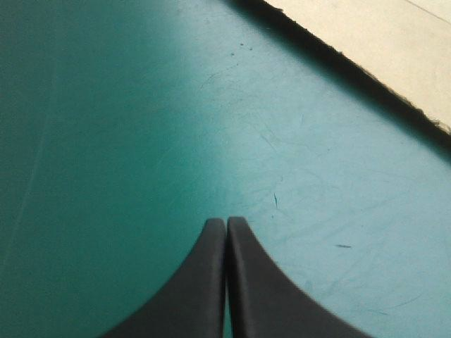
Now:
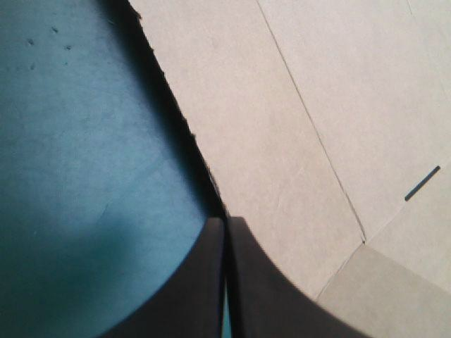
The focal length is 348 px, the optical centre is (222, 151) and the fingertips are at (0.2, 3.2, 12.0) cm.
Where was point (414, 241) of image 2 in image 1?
out of view
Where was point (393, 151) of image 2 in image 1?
out of view
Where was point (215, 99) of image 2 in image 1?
[348, 31]
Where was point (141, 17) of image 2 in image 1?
[282, 9]
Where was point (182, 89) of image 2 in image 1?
[322, 33]
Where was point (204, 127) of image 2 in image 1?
[347, 46]
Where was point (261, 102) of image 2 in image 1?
[388, 22]
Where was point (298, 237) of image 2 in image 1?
out of view
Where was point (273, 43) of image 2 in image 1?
out of view
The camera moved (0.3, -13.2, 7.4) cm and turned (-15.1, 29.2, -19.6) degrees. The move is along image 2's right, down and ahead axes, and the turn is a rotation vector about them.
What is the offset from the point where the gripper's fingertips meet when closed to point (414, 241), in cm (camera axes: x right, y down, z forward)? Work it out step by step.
In image 1: out of view, so can't triangulate
Estimated depth ≈ 29.6 cm
Right of the camera ≈ 16.1 cm
Down from the camera ≈ 7.6 cm
From the fingertips = (right, down, depth) - fingertips = (16.1, 7.6, 29.6) - (0.2, 3.2, 12.0) = (15.9, 4.4, 17.6) cm
Between the fingers? no
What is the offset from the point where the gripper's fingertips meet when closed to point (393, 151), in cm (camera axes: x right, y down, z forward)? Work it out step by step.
In image 1: out of view, so can't triangulate
Estimated depth ≈ 30.2 cm
Right of the camera = (x - centre x) · depth / focal length = (393 - 222) · 30.2 / 348 = 14.8 cm
Down from the camera = (y - centre y) · depth / focal length = (151 - 151) · 30.2 / 348 = 0.0 cm
From the fingertips = (right, down, depth) - fingertips = (14.8, 0.0, 30.2) - (0.2, 3.2, 12.0) = (14.6, -3.2, 18.2) cm
Between the fingers? no
